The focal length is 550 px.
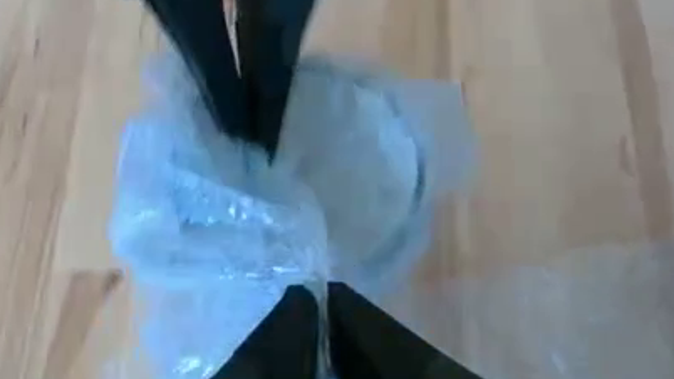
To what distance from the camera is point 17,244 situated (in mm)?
281

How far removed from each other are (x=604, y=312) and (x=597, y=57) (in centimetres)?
14.6

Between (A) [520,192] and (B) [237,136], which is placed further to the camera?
(A) [520,192]

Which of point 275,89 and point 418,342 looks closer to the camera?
point 418,342

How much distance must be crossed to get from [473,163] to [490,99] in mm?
41

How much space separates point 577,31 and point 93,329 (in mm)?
321

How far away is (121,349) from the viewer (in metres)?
0.265

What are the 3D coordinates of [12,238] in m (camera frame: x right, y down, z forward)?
(-0.180, 0.027, 0.282)

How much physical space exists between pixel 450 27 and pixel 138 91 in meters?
0.189

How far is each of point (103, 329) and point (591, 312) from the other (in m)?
0.248

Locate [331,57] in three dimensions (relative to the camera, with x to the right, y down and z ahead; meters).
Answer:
(-0.005, -0.077, 0.329)

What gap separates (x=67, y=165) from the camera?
11.75 inches

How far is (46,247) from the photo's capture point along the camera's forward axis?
11.07 inches

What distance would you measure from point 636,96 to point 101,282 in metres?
0.311

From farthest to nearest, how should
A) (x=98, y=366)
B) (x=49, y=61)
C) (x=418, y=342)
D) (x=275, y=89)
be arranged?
(x=49, y=61), (x=98, y=366), (x=275, y=89), (x=418, y=342)

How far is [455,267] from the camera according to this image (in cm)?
28.8

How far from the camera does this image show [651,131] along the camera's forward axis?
319 mm

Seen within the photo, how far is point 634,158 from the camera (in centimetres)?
31.3

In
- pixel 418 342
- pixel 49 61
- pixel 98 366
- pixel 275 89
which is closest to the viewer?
pixel 418 342

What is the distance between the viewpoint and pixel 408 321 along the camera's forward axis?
0.910ft

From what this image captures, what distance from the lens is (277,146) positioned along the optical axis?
189 millimetres

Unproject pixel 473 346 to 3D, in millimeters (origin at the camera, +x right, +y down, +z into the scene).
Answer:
(67, 78, 274)

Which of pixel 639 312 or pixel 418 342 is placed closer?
pixel 418 342
